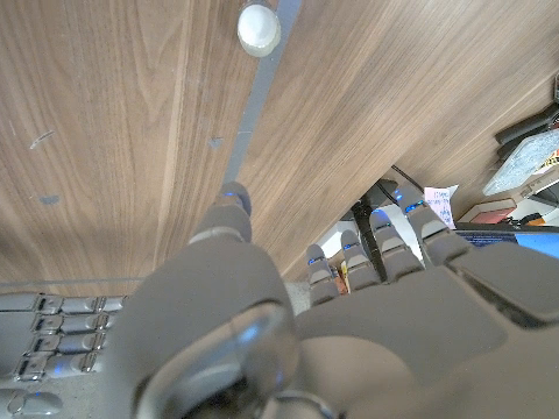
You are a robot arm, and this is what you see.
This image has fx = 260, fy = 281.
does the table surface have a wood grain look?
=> yes, it has a brown wood grain pattern.
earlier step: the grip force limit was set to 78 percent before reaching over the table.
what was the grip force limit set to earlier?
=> it was set to 78 percent.
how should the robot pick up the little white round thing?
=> pinch it gently by its sides
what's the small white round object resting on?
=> the wooden table
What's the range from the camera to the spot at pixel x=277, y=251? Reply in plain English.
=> 0.646 metres.
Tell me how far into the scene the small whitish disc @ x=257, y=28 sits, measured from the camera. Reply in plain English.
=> Around 0.243 metres.
